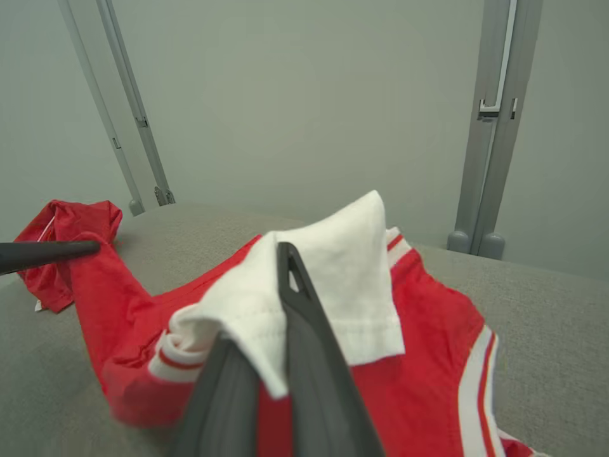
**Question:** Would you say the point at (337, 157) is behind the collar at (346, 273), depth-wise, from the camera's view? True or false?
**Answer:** true

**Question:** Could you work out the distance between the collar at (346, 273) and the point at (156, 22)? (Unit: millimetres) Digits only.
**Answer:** 847

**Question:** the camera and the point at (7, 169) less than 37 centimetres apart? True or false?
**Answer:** false

